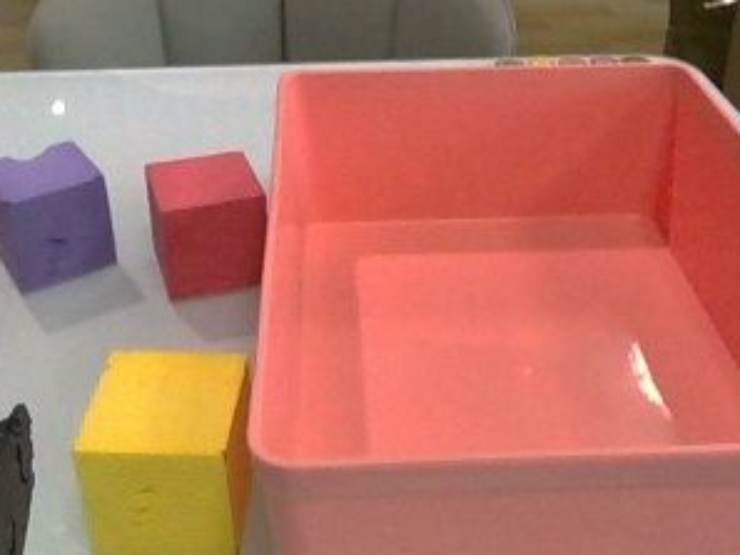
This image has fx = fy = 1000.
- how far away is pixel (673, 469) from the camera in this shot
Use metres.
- The distance from the camera to pixel (673, 469) is 0.327 m.
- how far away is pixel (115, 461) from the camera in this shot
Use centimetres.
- Pixel (115, 461) lies at roughly 38.0 cm from the camera.
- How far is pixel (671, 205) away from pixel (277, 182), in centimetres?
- From pixel (671, 205) to pixel (277, 182) it is 26.8 cm.
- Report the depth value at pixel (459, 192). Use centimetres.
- The depth of pixel (459, 192) is 62.8 cm.
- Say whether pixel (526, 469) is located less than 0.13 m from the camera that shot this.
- no
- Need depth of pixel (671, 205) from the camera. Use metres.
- Pixel (671, 205) sits 0.614 m from the camera.
